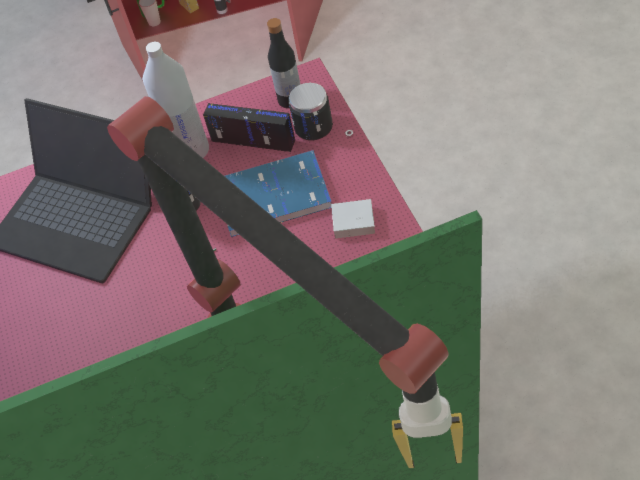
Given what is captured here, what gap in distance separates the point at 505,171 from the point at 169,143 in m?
1.945

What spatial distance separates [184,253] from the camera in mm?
1623

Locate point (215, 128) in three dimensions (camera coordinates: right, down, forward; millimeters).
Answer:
(-233, -248, 2112)

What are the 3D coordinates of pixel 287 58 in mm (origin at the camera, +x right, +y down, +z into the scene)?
(-71, -396, 2072)

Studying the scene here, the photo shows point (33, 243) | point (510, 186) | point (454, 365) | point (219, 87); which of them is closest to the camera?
point (454, 365)

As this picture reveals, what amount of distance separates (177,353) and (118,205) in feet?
2.119

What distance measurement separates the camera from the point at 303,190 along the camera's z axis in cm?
200.9

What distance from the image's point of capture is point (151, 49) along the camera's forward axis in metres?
1.897

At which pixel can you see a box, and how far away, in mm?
(249, 127), 2075 mm

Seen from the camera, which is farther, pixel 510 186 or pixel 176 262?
pixel 510 186

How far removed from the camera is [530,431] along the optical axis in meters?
2.603

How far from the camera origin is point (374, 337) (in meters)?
1.320

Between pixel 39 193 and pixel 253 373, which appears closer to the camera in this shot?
pixel 253 373

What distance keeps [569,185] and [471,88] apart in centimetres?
54.7

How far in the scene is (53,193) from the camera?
210.7cm

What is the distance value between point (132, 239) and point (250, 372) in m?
0.526

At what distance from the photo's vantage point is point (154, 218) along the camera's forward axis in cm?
204.5

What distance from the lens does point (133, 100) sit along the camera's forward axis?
3572mm
